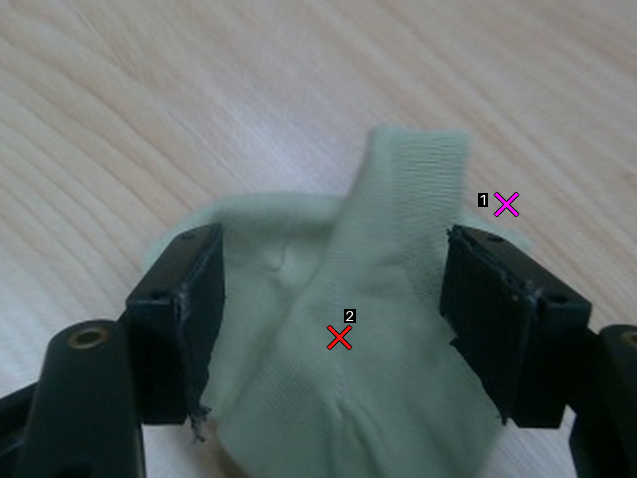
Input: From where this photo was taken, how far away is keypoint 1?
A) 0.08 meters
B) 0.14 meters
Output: B)
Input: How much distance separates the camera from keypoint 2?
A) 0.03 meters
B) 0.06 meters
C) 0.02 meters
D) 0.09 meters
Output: D)
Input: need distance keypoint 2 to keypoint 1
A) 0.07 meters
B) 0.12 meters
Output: A)
